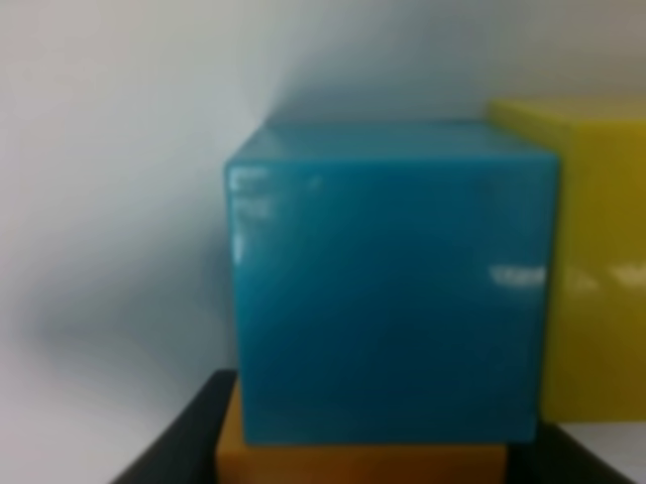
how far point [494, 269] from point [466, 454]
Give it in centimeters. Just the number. 2.8
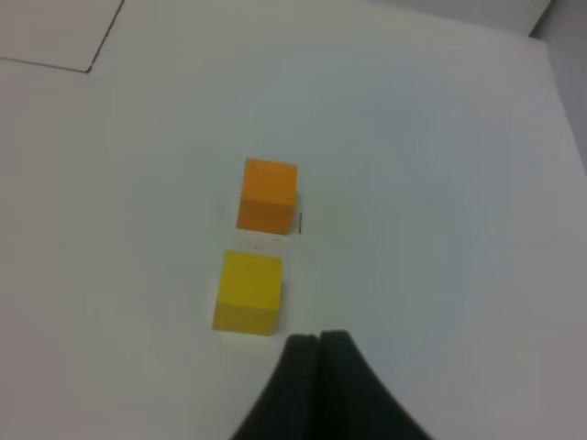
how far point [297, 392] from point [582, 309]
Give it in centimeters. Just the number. 41.0
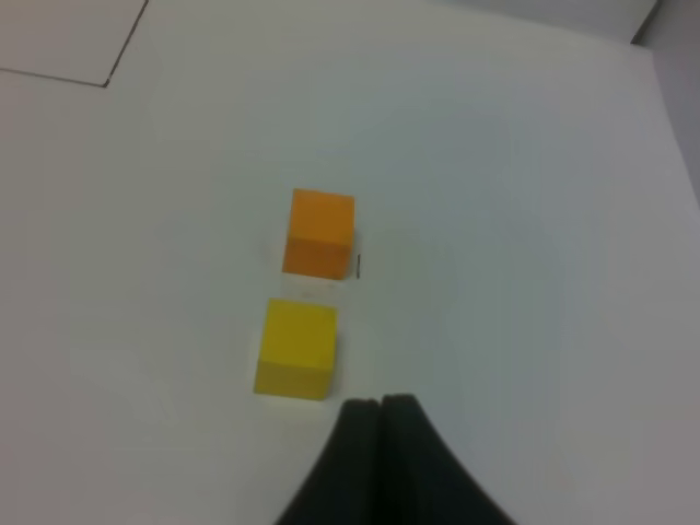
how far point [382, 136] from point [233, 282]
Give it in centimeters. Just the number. 18.9
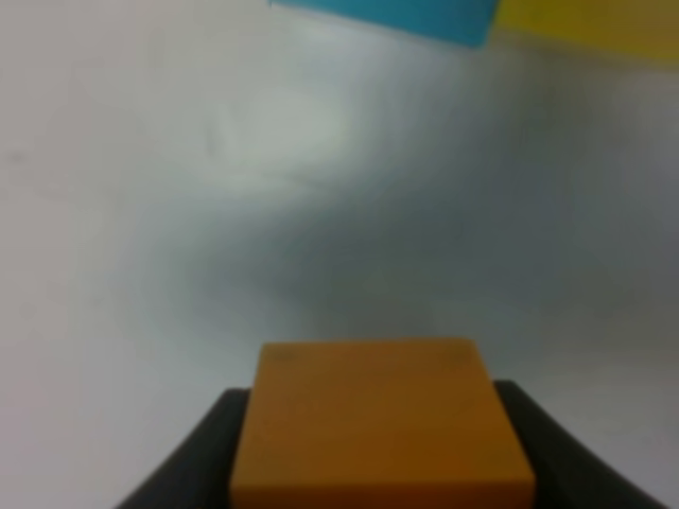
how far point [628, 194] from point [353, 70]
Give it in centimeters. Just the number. 7.0
